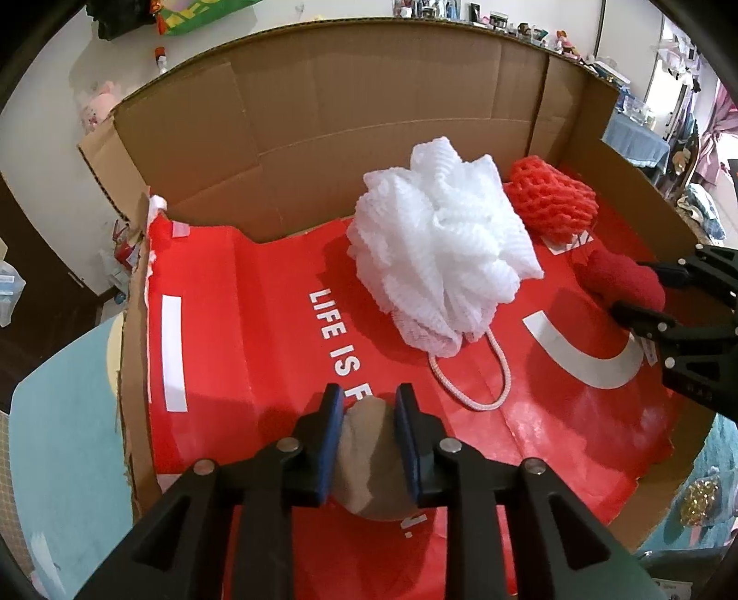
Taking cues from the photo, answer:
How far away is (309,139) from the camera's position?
13.3cm

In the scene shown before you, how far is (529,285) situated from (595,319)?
57 millimetres

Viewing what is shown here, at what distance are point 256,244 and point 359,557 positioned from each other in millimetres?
194

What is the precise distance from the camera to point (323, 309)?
0.522 feet

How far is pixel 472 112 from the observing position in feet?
0.476

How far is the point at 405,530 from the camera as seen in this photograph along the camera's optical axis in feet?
0.332

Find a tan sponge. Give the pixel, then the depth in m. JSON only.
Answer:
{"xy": [369, 461], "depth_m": 0.101}

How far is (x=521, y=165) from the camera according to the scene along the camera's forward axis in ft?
0.506

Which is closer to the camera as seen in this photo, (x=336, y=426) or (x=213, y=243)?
(x=336, y=426)

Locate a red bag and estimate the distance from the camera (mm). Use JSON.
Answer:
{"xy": [254, 323], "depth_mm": 140}

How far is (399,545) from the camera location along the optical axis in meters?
0.097

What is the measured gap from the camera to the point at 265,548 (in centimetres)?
4.2

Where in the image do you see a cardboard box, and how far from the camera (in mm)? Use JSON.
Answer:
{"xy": [369, 115], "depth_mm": 132}

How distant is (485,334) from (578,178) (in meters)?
0.214

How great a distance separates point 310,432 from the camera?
9.0 centimetres

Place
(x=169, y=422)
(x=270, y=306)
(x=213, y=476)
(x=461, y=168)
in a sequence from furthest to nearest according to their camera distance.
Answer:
(x=270, y=306)
(x=461, y=168)
(x=169, y=422)
(x=213, y=476)

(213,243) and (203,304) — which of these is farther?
(213,243)

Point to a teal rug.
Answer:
(60, 438)

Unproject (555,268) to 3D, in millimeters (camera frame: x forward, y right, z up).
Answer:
(172, 136, 38)

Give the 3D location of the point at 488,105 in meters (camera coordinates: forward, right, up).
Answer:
(0.142, 0.082, 0.149)

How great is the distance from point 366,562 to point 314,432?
73 mm

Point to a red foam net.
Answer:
[548, 203]

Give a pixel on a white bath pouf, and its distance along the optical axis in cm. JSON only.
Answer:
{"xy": [438, 239], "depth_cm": 10.5}
